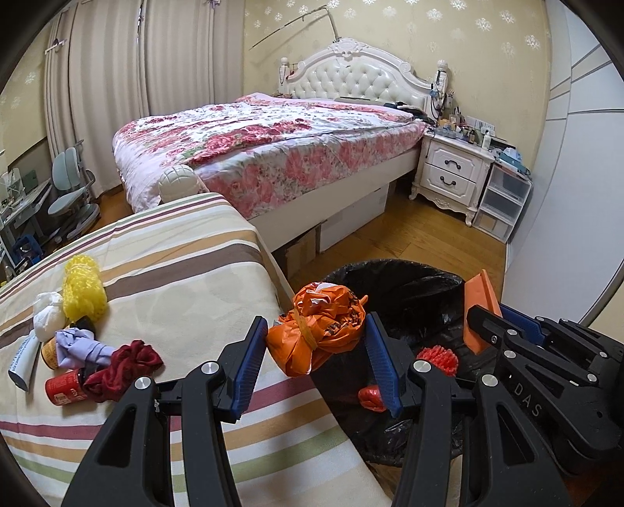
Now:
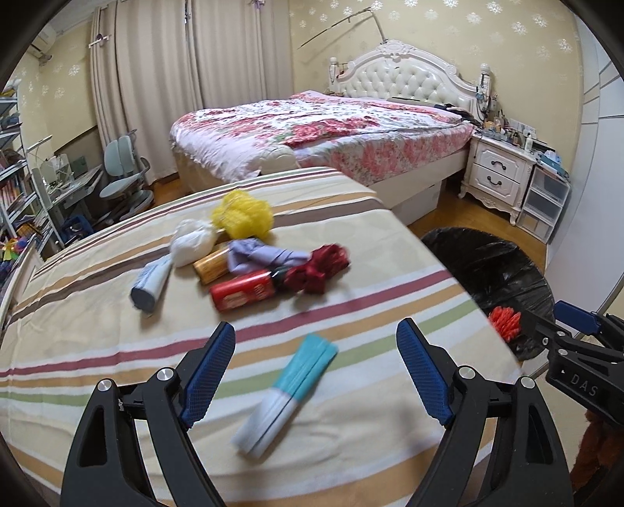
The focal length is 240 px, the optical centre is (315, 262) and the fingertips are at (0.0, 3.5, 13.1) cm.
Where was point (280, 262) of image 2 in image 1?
[93, 360]
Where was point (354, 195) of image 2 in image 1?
[220, 238]
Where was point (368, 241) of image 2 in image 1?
[203, 322]
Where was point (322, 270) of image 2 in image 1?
[116, 381]
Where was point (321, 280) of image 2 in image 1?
[117, 393]
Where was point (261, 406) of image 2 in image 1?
out of view
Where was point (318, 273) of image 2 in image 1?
[112, 385]
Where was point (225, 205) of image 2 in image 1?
[65, 277]
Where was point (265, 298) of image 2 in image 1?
[83, 399]
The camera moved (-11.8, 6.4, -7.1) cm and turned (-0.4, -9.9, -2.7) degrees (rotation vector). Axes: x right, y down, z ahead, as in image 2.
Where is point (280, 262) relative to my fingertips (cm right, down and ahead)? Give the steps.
Same point in image 1: (93, 360)
Lens distortion: too large to triangulate
Depth ≈ 20.7 cm
Right of the camera = (x - centre x) · depth / focal length = (280 - 315) · 20.7 / 240 = -3.0 cm
Down from the camera = (y - centre y) · depth / focal length = (262 - 262) · 20.7 / 240 = 0.0 cm
From the fingertips = (right, down, depth) - fingertips = (-3.0, 0.0, 20.7) - (0.0, 3.5, 13.1) = (-3.0, -3.5, 7.6) cm
Is that point where the fingertips would close? no
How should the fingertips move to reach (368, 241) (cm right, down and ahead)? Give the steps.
Same point in image 1: (203, 322)
Lens distortion: too large to triangulate
Depth ≈ 25.0 cm
Right of the camera ≈ 5.7 cm
Down from the camera ≈ -2.2 cm
From the fingertips = (right, down, depth) - fingertips = (5.7, -2.2, 25.0) - (0.0, 3.5, 13.1) = (5.7, -5.7, 11.9) cm
Is that point where the fingertips would close? no
